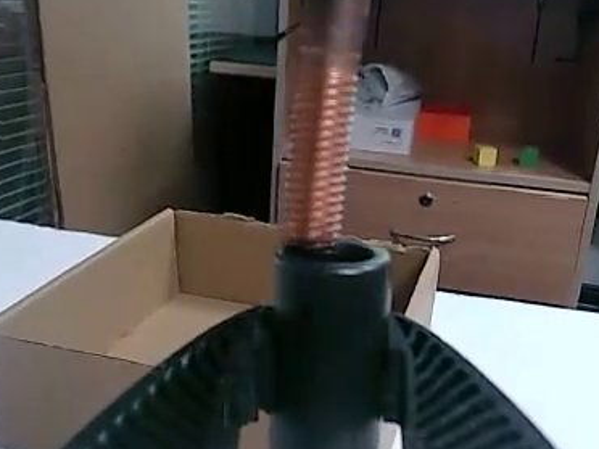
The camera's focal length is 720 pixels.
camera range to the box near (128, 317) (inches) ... 15.0
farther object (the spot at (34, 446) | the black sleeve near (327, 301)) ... spot at (34, 446)
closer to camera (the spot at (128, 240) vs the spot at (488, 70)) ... spot at (128, 240)
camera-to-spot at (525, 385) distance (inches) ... 14.3
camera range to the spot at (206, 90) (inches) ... 70.2
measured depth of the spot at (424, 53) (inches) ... 57.5
